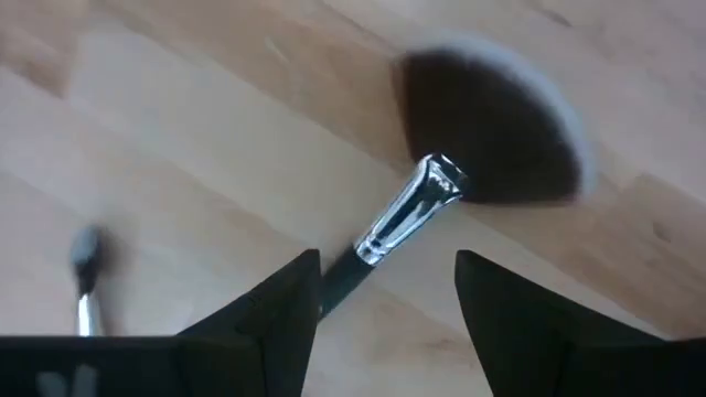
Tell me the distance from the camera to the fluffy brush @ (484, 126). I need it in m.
0.123m
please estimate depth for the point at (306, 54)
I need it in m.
0.122m
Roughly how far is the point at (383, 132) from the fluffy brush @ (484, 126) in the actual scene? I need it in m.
0.035m
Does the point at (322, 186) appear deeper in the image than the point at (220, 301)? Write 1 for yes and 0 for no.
0
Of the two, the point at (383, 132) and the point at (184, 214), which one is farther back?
the point at (184, 214)
